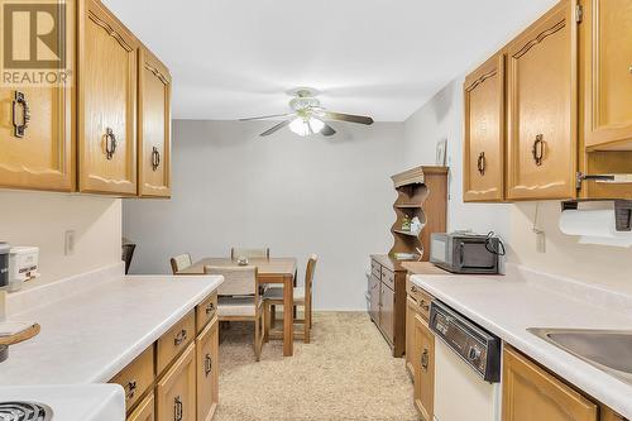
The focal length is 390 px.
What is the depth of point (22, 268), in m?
1.435
